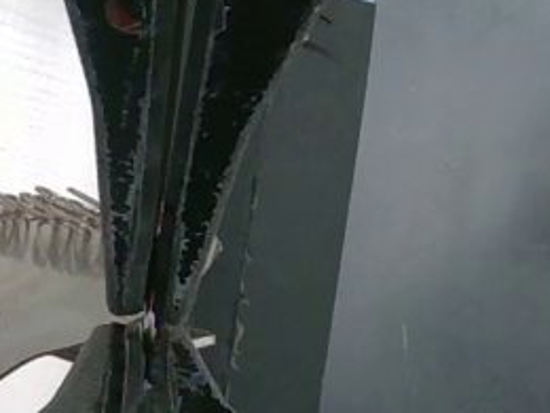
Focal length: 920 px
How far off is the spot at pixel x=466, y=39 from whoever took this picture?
Approx. 580 mm.
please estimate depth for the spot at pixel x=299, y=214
Approx. 500 mm.
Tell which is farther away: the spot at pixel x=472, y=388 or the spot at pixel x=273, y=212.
The spot at pixel x=472, y=388.
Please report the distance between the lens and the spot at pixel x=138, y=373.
Approx. 117 mm.
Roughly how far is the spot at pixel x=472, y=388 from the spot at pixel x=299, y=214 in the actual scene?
Approx. 184 mm.
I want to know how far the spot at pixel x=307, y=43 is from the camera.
Approx. 498 mm.
